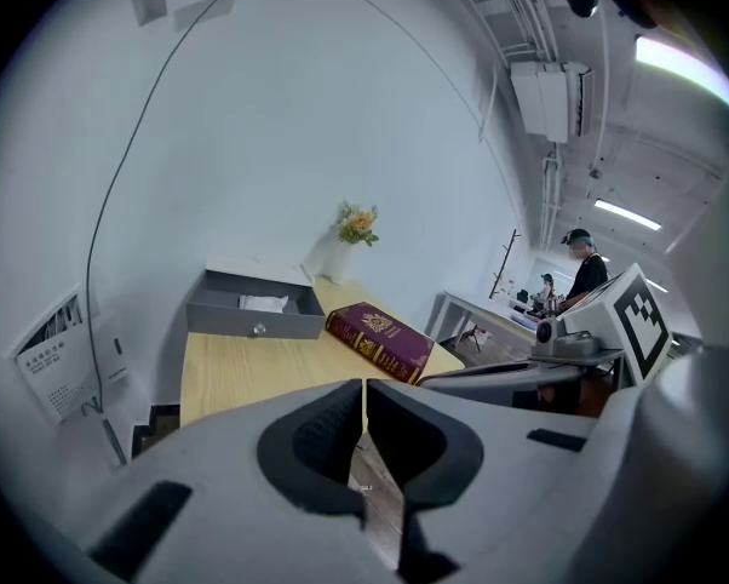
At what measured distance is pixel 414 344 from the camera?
15.31 inches

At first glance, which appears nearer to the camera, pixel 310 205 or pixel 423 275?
pixel 310 205

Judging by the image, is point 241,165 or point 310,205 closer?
point 241,165

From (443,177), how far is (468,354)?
2.15 meters

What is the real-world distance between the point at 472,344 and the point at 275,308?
293.0 cm

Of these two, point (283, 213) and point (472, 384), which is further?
point (283, 213)

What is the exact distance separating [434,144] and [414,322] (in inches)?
49.16

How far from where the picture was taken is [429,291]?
1.40m

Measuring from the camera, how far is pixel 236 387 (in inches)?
7.63

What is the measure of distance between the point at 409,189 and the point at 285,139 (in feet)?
2.10

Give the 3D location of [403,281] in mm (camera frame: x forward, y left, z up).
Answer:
(1144, -249, 65)

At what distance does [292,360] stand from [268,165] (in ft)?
1.94

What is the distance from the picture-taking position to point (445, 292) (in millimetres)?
1581

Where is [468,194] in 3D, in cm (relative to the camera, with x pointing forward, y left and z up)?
(123.7, -81.7, 76.9)

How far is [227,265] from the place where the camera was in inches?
13.11

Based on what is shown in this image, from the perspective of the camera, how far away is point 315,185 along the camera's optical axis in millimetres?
603

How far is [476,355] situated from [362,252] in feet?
7.82

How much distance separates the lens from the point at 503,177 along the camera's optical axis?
1.58m

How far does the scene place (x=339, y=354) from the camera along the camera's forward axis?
0.34m

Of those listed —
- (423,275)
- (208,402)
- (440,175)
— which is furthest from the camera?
(423,275)

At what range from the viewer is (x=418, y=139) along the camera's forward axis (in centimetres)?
77.0

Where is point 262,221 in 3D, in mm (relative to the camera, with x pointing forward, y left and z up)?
(544, 342, 238)

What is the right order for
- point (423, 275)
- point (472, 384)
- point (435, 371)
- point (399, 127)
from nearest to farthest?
point (472, 384)
point (435, 371)
point (399, 127)
point (423, 275)
